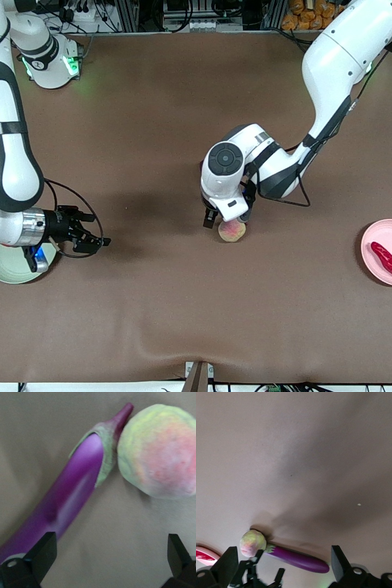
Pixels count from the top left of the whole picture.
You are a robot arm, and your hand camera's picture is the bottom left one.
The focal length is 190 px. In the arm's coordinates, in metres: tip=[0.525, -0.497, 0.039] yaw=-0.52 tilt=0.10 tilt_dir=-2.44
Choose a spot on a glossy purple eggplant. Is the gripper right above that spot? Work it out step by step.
Glossy purple eggplant: pixel (64, 501)
Where the gripper would land: (116, 522)
Gap right in the image ≈ -0.042 m
Gap up in the image ≈ 0.038 m
Image right, in the arm's axes = (cos(yaw), sin(yaw)) = (cos(-0.52), sin(-0.52)) = (0.868, -0.497)
Image up, in the arm's axes = (-sin(yaw), cos(yaw)) = (0.497, 0.868)
Move = gap right × image right + gap up × image up = -0.042 × (0.868, -0.497) + 0.038 × (0.497, 0.868) = (-0.018, 0.054) m
Target = tip + move = (0.525, -0.497) + (-0.018, 0.054) = (0.507, -0.443) m
Distance to move = √((-0.018)² + 0.054²) = 0.057 m
Lined up (within 0.02 m)? 0.057 ≥ 0.02, so no
